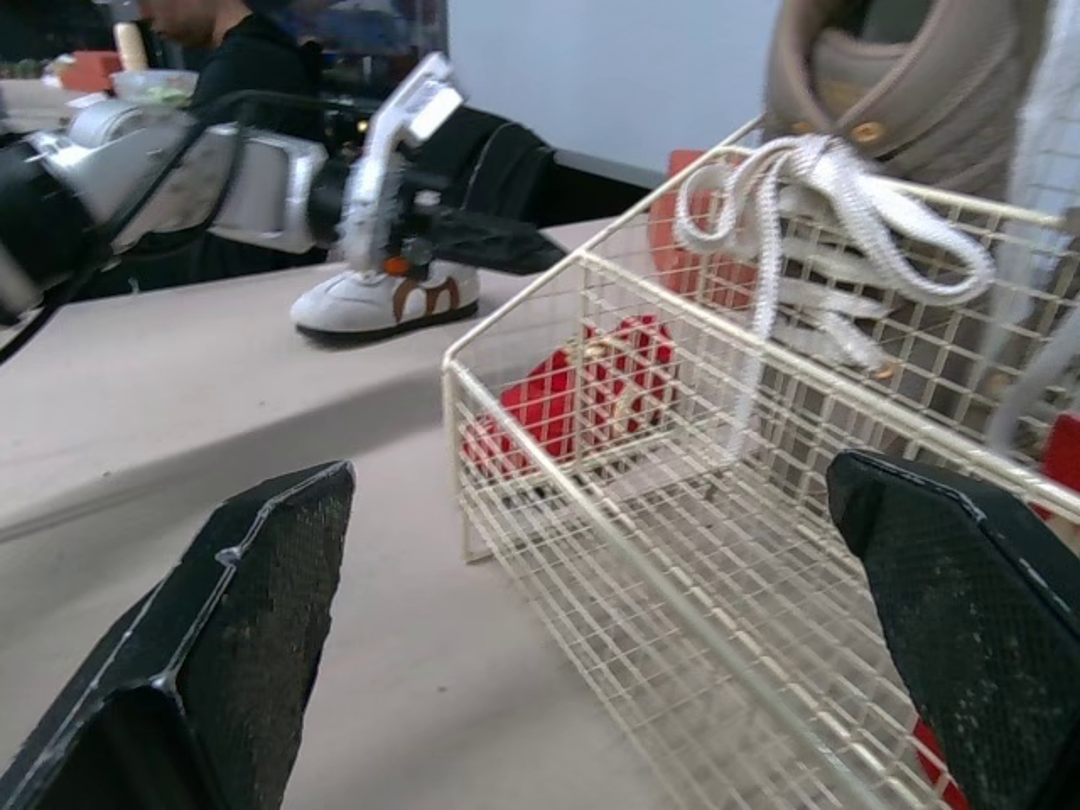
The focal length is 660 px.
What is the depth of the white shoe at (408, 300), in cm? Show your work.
Actual span ~ 14.6 cm
Edges: (290, 313), (478, 293)
Span in pixels = sqrt((478 - 290)**2 + (313 - 293)**2) = 189 px
Depth = focal length * actual span / span in pixels = 660 * 14.6 / 189 = 51.0 cm
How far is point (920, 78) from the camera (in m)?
0.203
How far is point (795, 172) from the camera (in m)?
0.232
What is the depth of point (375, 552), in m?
0.312
